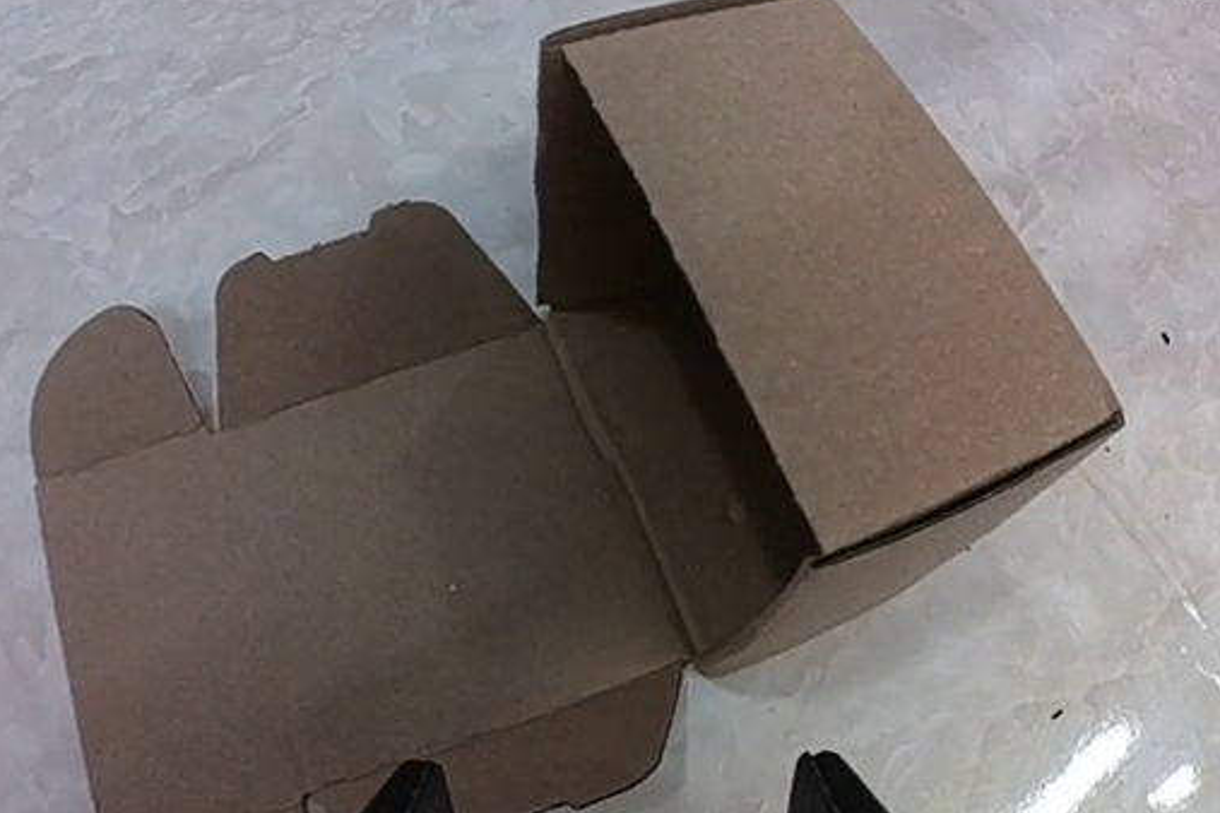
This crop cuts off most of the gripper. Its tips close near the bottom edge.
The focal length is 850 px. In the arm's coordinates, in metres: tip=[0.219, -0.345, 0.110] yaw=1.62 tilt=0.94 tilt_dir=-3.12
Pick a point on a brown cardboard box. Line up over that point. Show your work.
Brown cardboard box: pixel (458, 535)
Going straight down, the gripper lands at: (604, 792)
Gap right in the image ~ -0.037 m
Gap up in the image ~ 0.065 m
Image right, in the arm's axes = (cos(yaw), sin(yaw)) = (cos(1.62), sin(1.62)) = (-0.049, 0.999)
Image up, in the arm's axes = (-sin(yaw), cos(yaw)) = (-0.999, -0.049)
Move = gap right * image right + gap up * image up = -0.037 * (-0.049, 0.999) + 0.065 * (-0.999, -0.049) = (-0.063, -0.040) m
Target = tip + move = (0.219, -0.345) + (-0.063, -0.040) = (0.156, -0.385) m
Distance to move = sqrt((-0.063)**2 + (-0.040)**2) = 0.075 m
Already lined up (within 0.02 m)? 0.075 >= 0.02, so no
